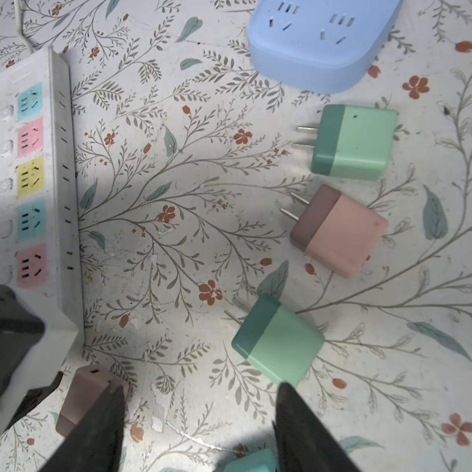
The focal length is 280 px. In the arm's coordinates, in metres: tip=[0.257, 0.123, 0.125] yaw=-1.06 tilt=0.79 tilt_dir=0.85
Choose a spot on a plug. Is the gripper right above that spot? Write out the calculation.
Plug: at (338, 229)
Where the gripper would land: (242, 361)
Offset right in the image ≈ 0.065 m
Offset up in the image ≈ 0.075 m
Image right, in the arm's axes = (cos(yaw), sin(yaw)) = (cos(-1.06), sin(-1.06)) = (0.489, -0.872)
Image up, in the arm's axes = (-sin(yaw), cos(yaw)) = (0.872, 0.489)
Move = offset right × image right + offset up × image up = 0.065 × (0.489, -0.872) + 0.075 × (0.872, 0.489) = (0.097, -0.020) m
New position = tip + move = (0.257, 0.123) + (0.097, -0.020) = (0.354, 0.103) m
Distance to move = √(0.097² + (-0.020)²) = 0.099 m
Lined up (within 0.02 m)? 0.099 ≥ 0.02, so no
